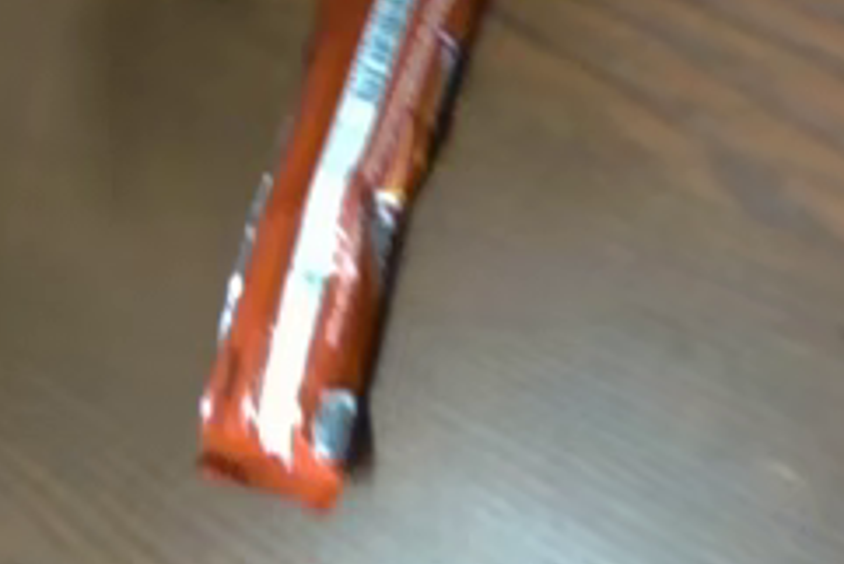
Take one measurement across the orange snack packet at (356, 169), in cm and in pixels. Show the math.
Physical size: about 3.7 cm
Opposite edges: (285, 147), (416, 188)
Size in pixels = sqrt((416 - 285)^2 + (188 - 147)^2) = 137 px
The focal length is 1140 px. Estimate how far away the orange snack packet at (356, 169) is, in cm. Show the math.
Depth = focal length * physical size / size in pixels = 1140 * 3.7 / 137 = 30.8 cm
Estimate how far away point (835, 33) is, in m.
0.262
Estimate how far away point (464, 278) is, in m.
0.307
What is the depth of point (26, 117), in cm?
37.2
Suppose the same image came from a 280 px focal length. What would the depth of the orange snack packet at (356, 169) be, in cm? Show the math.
Depth = focal length * physical size / size in pixels = 280 * 3.7 / 137 = 7.6 cm
